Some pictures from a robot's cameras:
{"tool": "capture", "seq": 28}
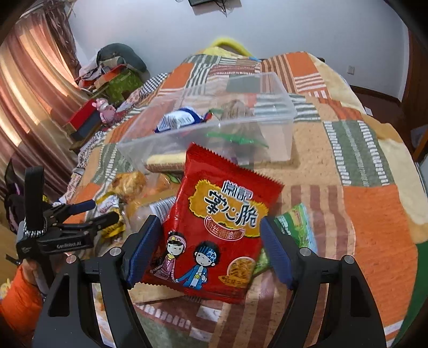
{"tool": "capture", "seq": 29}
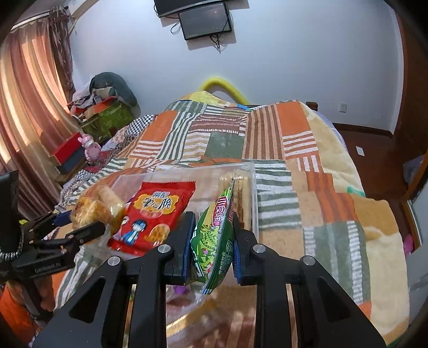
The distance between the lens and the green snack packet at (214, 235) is 8.6 centimetres.
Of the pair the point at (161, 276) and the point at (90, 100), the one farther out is the point at (90, 100).
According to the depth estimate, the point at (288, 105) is 52.3 centimetres from the camera.
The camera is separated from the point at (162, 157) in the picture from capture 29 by 54.6 centimetres.
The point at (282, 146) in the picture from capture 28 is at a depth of 18.6 centimetres.
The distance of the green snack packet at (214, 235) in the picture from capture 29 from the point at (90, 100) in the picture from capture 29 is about 191.2 centimetres.
